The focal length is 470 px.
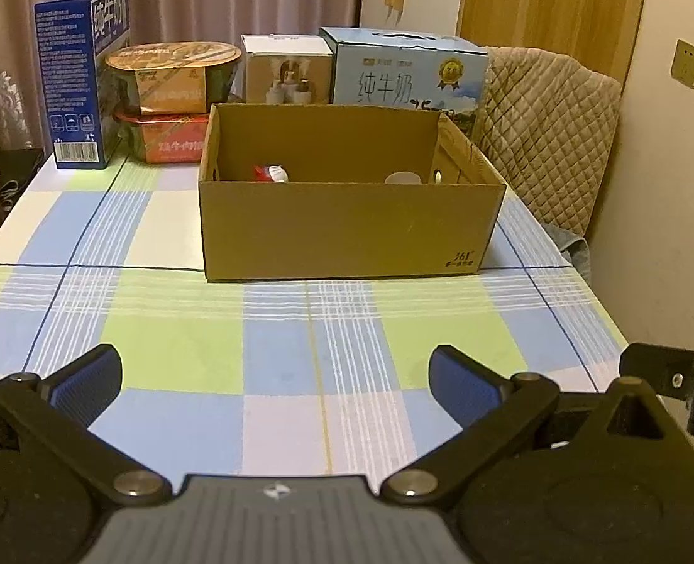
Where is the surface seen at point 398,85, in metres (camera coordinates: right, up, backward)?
(0.090, 0.311, -0.703)

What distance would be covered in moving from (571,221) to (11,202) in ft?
5.560

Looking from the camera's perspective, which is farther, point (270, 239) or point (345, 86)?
point (345, 86)

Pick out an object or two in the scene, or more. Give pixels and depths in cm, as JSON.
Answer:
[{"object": "dark blue carton", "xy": [83, 72], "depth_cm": 54.7}, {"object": "light blue milk carton", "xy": [410, 75], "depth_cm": 69.6}, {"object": "small white box", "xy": [288, 69], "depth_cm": 64.6}, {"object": "open cardboard box", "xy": [351, 232], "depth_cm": 49.9}, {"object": "checked tablecloth", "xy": [288, 339], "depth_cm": 46.6}]

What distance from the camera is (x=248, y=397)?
0.406m

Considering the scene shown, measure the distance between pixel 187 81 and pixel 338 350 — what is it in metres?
0.427

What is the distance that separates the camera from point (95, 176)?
0.643m

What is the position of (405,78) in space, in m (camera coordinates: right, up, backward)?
(0.100, 0.320, -0.698)

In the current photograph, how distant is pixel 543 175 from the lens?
3.227ft

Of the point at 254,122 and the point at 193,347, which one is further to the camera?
the point at 254,122

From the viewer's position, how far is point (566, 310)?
54.9cm

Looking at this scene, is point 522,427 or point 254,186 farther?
point 254,186

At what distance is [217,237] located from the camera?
475mm

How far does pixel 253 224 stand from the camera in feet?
1.542

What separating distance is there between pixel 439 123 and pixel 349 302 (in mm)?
309

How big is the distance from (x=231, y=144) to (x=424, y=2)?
0.654 m

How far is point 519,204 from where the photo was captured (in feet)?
2.389

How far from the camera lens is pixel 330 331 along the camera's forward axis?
19.02 inches
